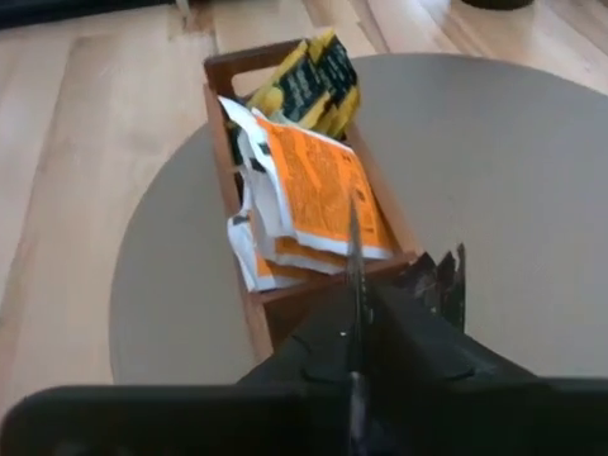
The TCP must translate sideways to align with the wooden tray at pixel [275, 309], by 1.3 inches to the left.
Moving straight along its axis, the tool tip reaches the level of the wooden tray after 2.0 inches.
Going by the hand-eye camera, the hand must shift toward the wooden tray down.
